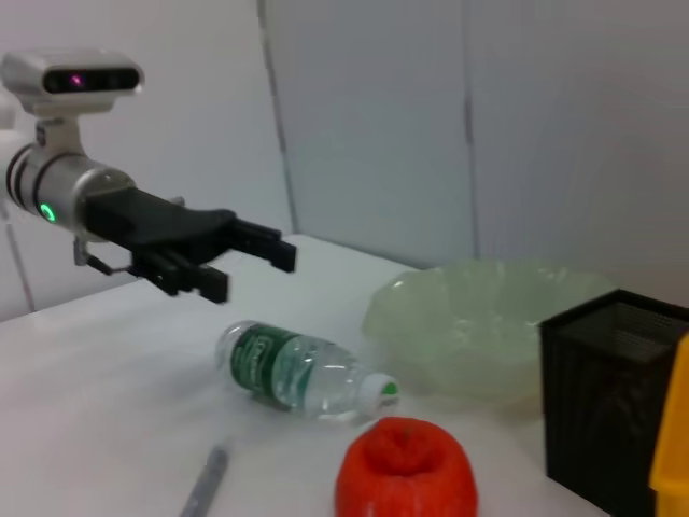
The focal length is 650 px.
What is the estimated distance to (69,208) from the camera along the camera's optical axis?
1.547 feet

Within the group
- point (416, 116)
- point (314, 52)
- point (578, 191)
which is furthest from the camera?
point (314, 52)

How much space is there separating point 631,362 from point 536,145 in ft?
1.112

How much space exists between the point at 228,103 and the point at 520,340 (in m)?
0.585

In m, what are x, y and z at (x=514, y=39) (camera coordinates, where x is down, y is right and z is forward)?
(-0.211, 0.155, 0.627)

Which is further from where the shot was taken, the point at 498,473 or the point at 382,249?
the point at 382,249

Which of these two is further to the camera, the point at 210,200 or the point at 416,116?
the point at 210,200

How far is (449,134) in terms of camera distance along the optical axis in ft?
2.405

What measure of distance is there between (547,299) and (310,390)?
258 mm

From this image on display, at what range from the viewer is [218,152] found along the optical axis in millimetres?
983

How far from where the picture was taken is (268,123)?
3.339 feet

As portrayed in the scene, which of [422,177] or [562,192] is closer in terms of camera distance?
[562,192]

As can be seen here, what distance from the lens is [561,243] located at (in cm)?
64.8

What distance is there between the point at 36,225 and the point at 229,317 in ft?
1.031

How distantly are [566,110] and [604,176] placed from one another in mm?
70

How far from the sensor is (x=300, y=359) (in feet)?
1.691

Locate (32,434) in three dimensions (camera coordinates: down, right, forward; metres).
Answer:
(0.151, -0.277, 0.572)

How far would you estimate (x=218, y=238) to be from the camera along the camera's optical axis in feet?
1.531

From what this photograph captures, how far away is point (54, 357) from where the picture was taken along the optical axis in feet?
2.375

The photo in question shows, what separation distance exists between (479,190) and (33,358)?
0.528m

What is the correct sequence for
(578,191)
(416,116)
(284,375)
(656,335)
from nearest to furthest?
(656,335) → (284,375) → (578,191) → (416,116)

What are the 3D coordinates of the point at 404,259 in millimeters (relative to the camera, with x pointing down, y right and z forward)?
(-2, 70, 870)

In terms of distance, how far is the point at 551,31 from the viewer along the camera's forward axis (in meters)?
0.591
